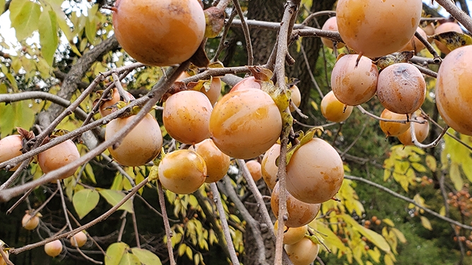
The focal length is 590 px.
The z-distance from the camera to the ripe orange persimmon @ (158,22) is 26.6 centimeters.
